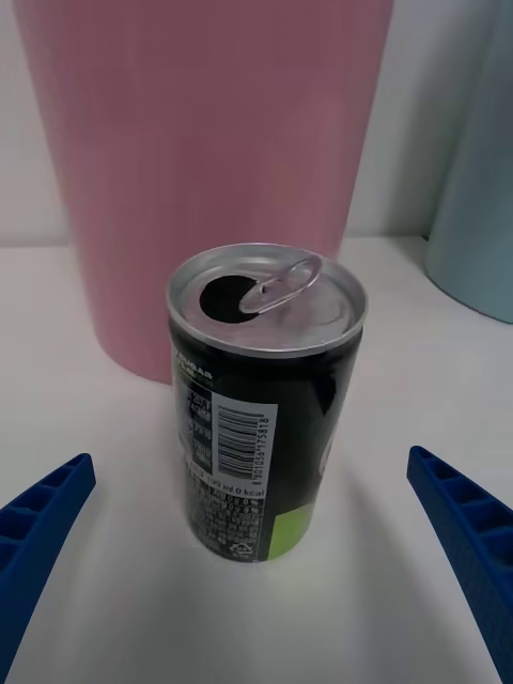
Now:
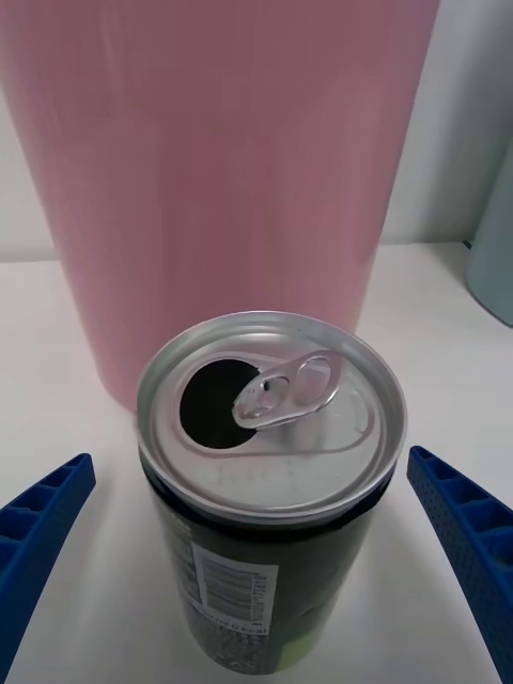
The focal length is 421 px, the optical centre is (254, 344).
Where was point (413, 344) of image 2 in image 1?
[379, 317]
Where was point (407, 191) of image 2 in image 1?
[373, 189]
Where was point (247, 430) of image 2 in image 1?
[251, 314]
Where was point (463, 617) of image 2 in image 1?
[420, 516]
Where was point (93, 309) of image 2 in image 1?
[102, 270]
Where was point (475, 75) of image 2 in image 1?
[427, 88]
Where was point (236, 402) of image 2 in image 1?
[241, 300]
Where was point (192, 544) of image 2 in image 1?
[212, 394]
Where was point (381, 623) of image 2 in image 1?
[354, 523]
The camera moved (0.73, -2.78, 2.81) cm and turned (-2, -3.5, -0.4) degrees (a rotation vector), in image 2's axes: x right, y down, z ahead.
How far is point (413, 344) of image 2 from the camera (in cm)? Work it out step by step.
In image 1: (379, 317)
Lens distortion: small
Without the rotation = (379, 317) rotated by (2, 3.5, 0.4) degrees = (408, 302)
Shift in y = 302 − 344 = -42 px
Pixels from centre = 302 − 344 = -42 px
Depth = (focal length × move down − pixels from centre × move ahead) ÷ shift = (421 × (-2.78) − (-42) × 2.81) ÷ (-42) = (-1170.38 − (-118.02)) ÷ (-42) = -1052.36 ÷ (-42) = 25.1 cm
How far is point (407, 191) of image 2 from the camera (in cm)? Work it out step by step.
In image 1: (373, 189)
Lens distortion: small
Without the rotation = (373, 189) rotated by (2, 3.5, 0.4) degrees = (404, 170)
Shift in y = 170 − 191 = -21 px
Pixels from centre = 170 − 344 = -174 px
Depth = (focal length × move down − pixels from centre × move ahead) ÷ shift = (421 × (-2.78) − (-174) × 2.81) ÷ (-21) = (-1170.38 − (-488.94)) ÷ (-21) = -681.44 ÷ (-21) = 32.4 cm
